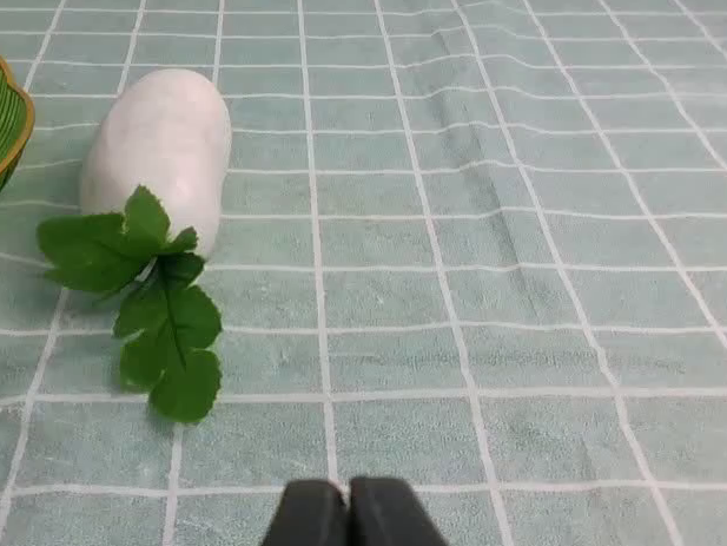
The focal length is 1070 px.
farthest of the point at (156, 18) and the point at (304, 231): point at (156, 18)
estimated depth of the point at (305, 58) (inches): 22.7
the point at (250, 91) depth from viewpoint (inches): 21.2
the point at (540, 265) camera depth (inches): 16.3
